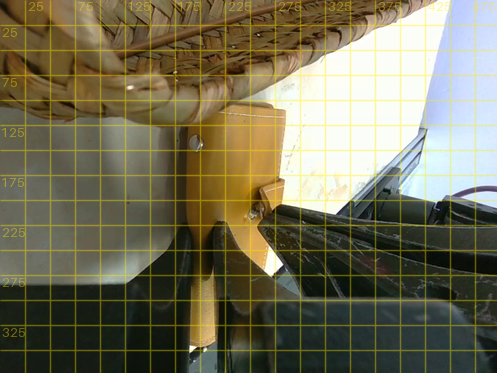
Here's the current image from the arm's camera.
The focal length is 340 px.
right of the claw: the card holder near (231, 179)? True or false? true
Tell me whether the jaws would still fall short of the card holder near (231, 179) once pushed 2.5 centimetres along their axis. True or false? false
